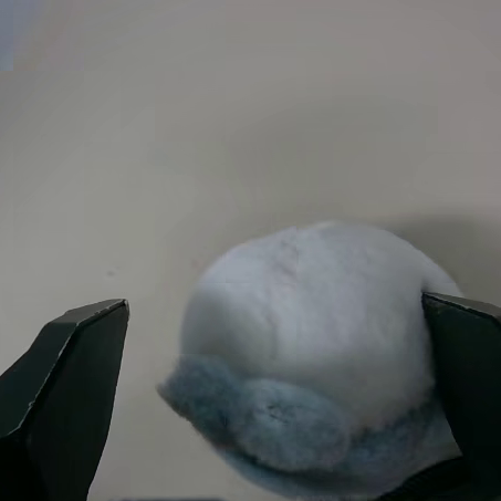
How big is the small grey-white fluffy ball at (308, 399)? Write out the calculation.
Physical size ≈ 5.7 cm
Edge pixels: (307, 498), (311, 225)
Apparent size = sqrt((311 - 307)^2 + (498 - 225)^2) = 273 px
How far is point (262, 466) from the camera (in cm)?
7.5
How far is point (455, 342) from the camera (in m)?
0.085
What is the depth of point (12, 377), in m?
0.065
